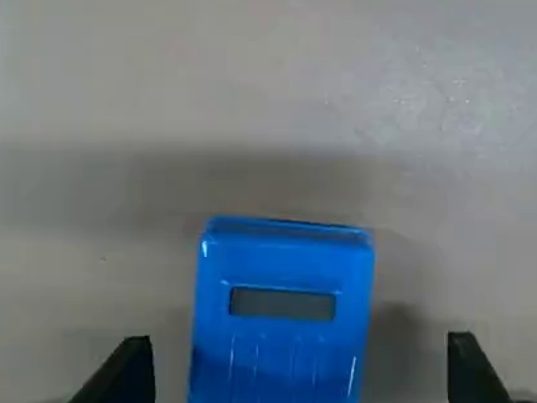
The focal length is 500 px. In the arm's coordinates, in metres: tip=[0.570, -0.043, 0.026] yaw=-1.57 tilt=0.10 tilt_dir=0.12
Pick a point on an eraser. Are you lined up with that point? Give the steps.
Eraser: pixel (284, 335)
Where the gripper would land: (304, 337)
Offset right in the picture ≈ -0.005 m
Offset up in the picture ≈ 0.005 m
Picture right, in the arm's axes = (cos(yaw), sin(yaw)) = (cos(-1.57), sin(-1.57)) = (0.001, -1.000)
Picture up, in the arm's axes = (-sin(yaw), cos(yaw)) = (1.000, 0.001)
Move = offset right × picture right + offset up × picture up = -0.005 × (0.001, -1.000) + 0.005 × (1.000, 0.001) = (0.005, 0.005) m
New position = tip + move = (0.570, -0.043) + (0.005, 0.005) = (0.575, -0.038) m
Length of the move = √(0.005² + 0.005²) = 0.007 m
Lined up (within 0.02 m)? 0.007 < 0.02, so yes
